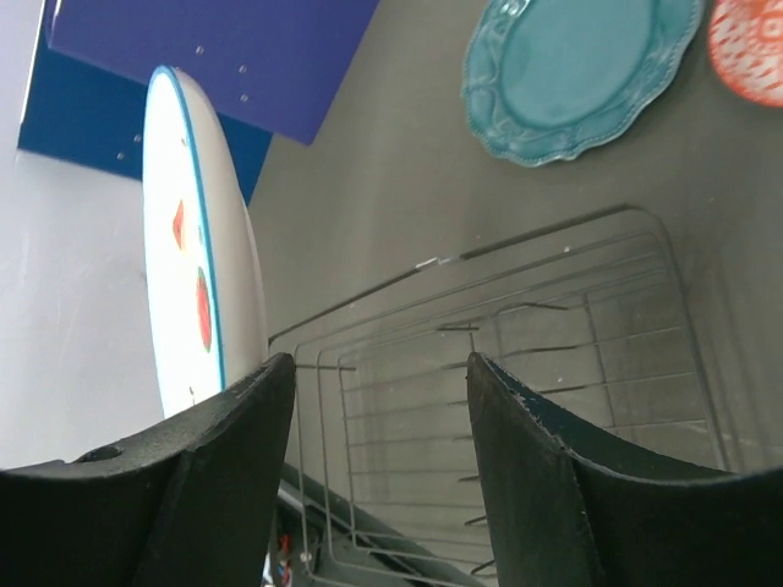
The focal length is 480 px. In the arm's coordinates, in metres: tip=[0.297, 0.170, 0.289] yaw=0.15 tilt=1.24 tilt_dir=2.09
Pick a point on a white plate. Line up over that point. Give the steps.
White plate: at (224, 345)
Where the gripper would land: (660, 384)
Gap right in the image ≈ -0.016 m
Gap up in the image ≈ 0.003 m
Image right, in the arm's axes = (cos(yaw), sin(yaw)) = (cos(0.15), sin(0.15)) = (0.989, 0.149)
Image up, in the arm's axes = (-sin(yaw), cos(yaw)) = (-0.149, 0.989)
Move = gap right × image right + gap up × image up = -0.016 × (0.989, 0.149) + 0.003 × (-0.149, 0.989) = (-0.016, 0.001) m
Goal = tip + move = (0.297, 0.170) + (-0.016, 0.001) = (0.281, 0.171) m
Distance to move = √((-0.016)² + 0.001²) = 0.016 m
Lined up already (within 0.02 m)? 0.016 < 0.02, so yes
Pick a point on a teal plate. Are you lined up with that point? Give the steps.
Teal plate: at (560, 73)
Where the gripper would land: (660, 384)
Gap right in the image ≈ -0.047 m
Gap up in the image ≈ 0.265 m
Image right, in the arm's axes = (cos(yaw), sin(yaw)) = (cos(0.15), sin(0.15)) = (0.989, 0.149)
Image up, in the arm's axes = (-sin(yaw), cos(yaw)) = (-0.149, 0.989)
Move = gap right × image right + gap up × image up = -0.047 × (0.989, 0.149) + 0.265 × (-0.149, 0.989) = (-0.086, 0.255) m
Goal = tip + move = (0.297, 0.170) + (-0.086, 0.255) = (0.211, 0.425) m
Distance to move = √((-0.086)² + 0.255²) = 0.269 m
Lined up (within 0.02 m)? 0.269 ≥ 0.02, so no
